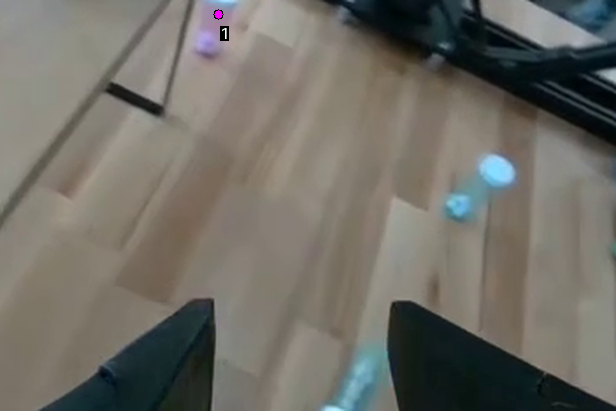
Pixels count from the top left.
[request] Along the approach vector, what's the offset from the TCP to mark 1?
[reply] Roughly 39.9 cm.
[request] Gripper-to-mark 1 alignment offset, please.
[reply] Left: 4.5 cm, up: 6.2 cm.
